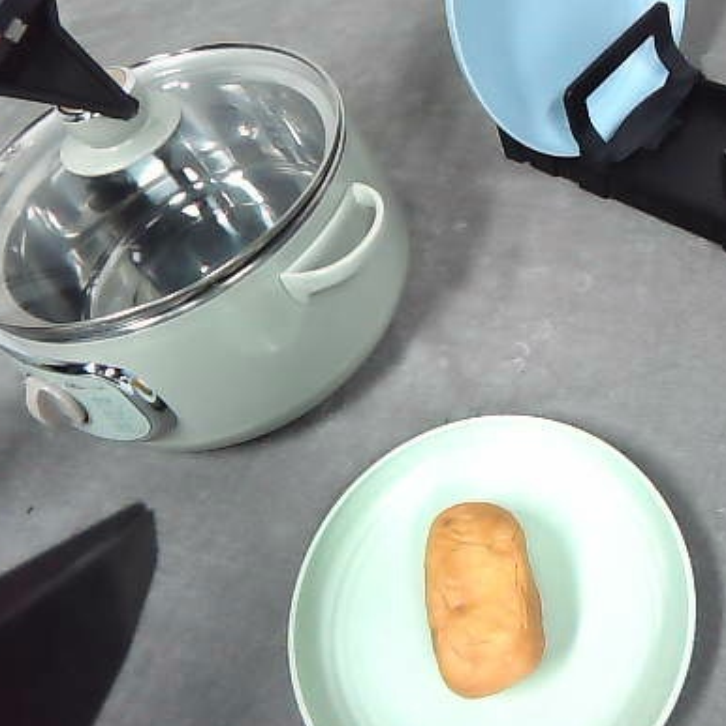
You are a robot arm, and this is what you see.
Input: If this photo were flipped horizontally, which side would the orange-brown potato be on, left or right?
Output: left
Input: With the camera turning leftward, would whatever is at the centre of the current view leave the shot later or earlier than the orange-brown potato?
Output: later
